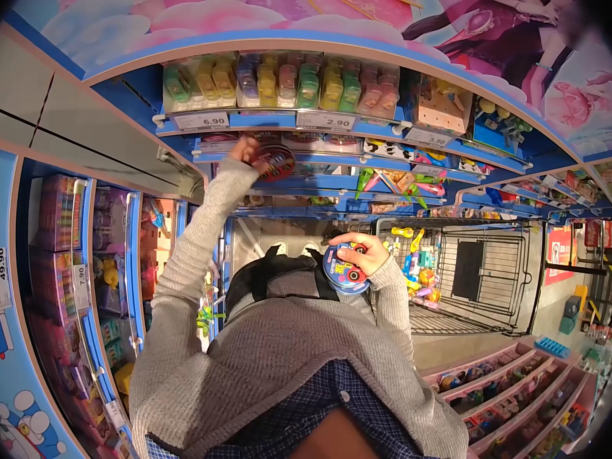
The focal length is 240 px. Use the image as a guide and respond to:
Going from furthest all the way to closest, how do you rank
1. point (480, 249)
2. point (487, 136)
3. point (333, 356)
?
1. point (480, 249)
2. point (487, 136)
3. point (333, 356)

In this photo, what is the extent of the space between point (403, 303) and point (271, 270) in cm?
25.6

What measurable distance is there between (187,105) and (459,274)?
1202 mm

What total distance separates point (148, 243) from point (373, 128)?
2.443 feet

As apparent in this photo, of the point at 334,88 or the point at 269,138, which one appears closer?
the point at 334,88

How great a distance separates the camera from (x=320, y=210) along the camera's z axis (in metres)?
1.06

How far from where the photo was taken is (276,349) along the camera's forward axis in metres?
0.21

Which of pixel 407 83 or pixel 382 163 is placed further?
pixel 382 163

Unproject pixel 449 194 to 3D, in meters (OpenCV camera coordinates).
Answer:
(0.577, -0.140, 0.810)

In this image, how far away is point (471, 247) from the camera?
90.0cm

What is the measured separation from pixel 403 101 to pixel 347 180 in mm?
428

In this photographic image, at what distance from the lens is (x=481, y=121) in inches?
13.60

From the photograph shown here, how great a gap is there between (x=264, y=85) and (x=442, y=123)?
1.007 ft

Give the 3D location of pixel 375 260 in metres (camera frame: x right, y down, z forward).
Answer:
(0.118, 0.052, 0.385)

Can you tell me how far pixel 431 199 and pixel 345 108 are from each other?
64.1 centimetres

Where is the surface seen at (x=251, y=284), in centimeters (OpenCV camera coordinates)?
(-10.2, 10.2, 42.4)

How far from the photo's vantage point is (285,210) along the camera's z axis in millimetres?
1035

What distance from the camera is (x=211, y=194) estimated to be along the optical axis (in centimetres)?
36.5

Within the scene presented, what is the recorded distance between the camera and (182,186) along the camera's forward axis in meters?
1.43

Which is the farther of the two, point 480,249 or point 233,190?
point 480,249

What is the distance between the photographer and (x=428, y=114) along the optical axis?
33.4cm

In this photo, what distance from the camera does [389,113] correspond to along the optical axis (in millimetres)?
337

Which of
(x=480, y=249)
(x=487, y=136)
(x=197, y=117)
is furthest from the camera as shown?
(x=480, y=249)
